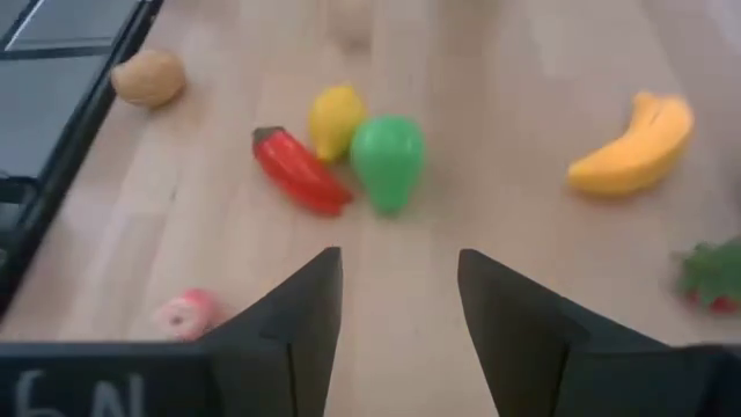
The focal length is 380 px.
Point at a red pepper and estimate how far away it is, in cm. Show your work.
Pixel: (294, 168)
Edges: (254, 131), (339, 211)
Size in pixels = √((339 − 254)² + (211 − 131)²) = 117 px
Real size ≈ 8.5 cm
Distance from the camera = focal length × real size / size in pixels = 380 × 8.5 / 117 = 27.6 cm
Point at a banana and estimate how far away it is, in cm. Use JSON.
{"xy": [626, 167], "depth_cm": 22.7}
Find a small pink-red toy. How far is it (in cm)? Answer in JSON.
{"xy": [183, 317], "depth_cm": 21.2}
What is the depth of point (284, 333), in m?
0.06
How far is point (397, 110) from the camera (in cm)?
30.0
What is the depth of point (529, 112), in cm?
28.5
